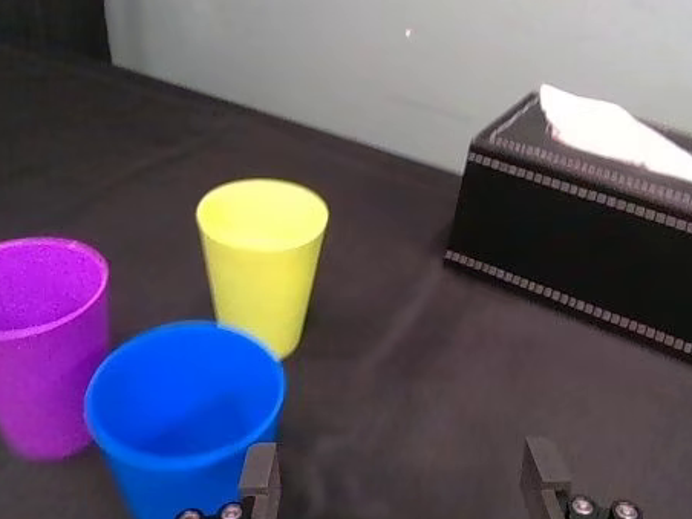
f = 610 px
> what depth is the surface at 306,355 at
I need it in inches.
Close to 13.2 in.
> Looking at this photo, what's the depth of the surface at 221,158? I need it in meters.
0.531 m, roughly.
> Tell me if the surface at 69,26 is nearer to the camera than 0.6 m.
No
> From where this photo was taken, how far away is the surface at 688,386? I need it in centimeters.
The camera is 34.0 cm from the surface at 688,386.
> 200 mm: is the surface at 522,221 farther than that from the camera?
Yes
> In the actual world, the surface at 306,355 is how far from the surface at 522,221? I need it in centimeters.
roughly 15.6 cm
